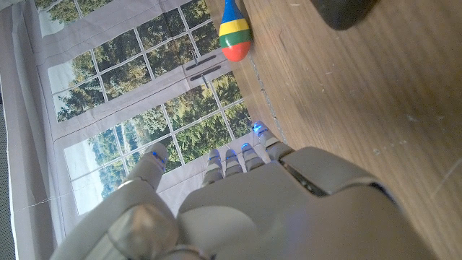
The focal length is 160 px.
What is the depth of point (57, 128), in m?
0.625
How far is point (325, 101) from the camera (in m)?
0.163
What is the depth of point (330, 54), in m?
0.136
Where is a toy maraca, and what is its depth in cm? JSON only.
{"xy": [234, 29], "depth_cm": 27.0}
